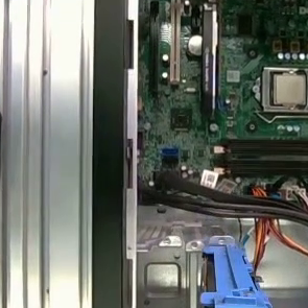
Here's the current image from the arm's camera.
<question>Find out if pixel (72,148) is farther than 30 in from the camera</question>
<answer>no</answer>
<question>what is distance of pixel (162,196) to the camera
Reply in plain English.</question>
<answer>14.2 in or so.</answer>
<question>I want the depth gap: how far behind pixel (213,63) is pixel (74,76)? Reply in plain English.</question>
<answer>3.9 in, approximately.</answer>
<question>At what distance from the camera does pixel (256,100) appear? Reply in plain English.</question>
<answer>I'd say 16.1 in.</answer>
